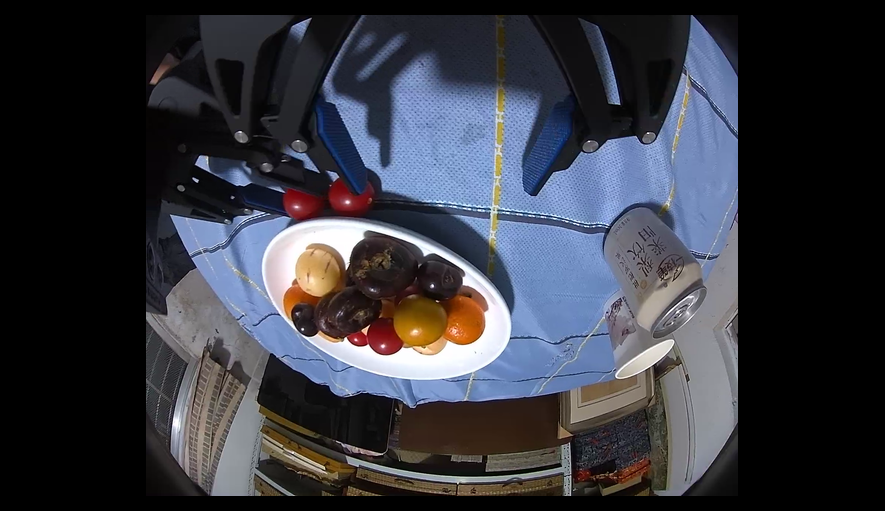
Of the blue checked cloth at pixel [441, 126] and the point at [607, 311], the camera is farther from the point at [607, 311].
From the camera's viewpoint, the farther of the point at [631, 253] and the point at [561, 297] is the point at [561, 297].
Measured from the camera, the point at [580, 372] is 34.4 cm away.
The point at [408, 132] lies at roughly 12.3 cm from the camera.
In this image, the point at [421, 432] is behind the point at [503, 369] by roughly 56.6 cm.
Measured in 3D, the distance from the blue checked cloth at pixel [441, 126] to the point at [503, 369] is 34.5 cm.
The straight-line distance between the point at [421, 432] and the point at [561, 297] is 113.8 cm.
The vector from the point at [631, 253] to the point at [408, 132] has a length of 16.8 cm.
